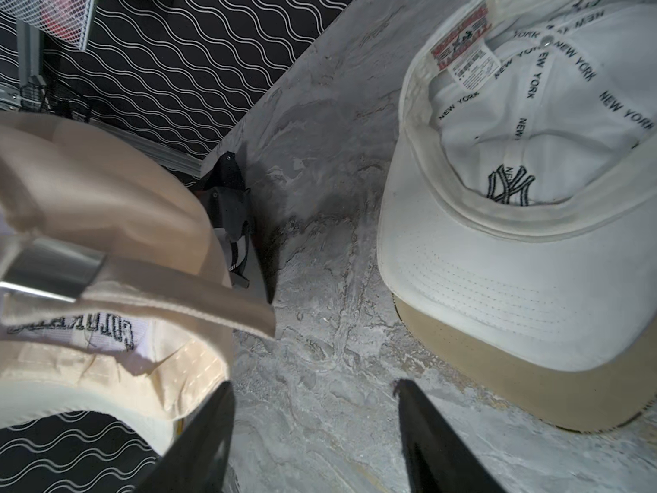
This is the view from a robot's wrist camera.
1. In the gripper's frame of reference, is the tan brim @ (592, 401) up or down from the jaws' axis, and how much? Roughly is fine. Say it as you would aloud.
down by nine centimetres
